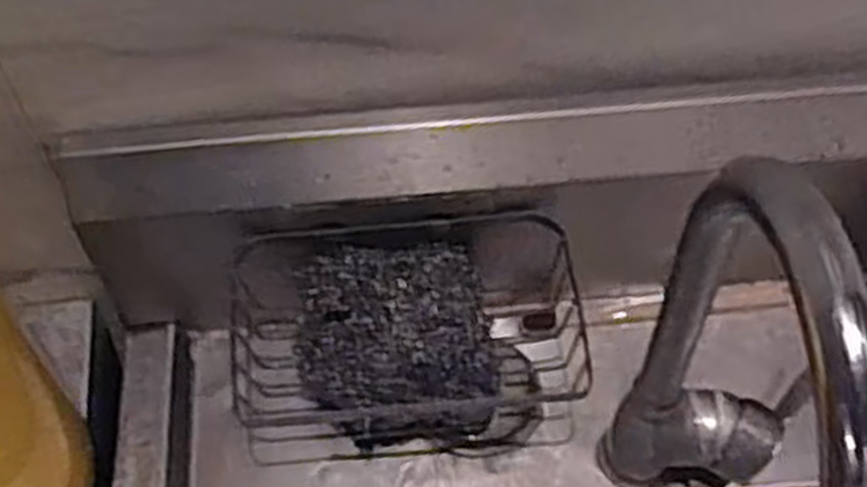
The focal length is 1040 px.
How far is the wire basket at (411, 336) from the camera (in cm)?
62.5
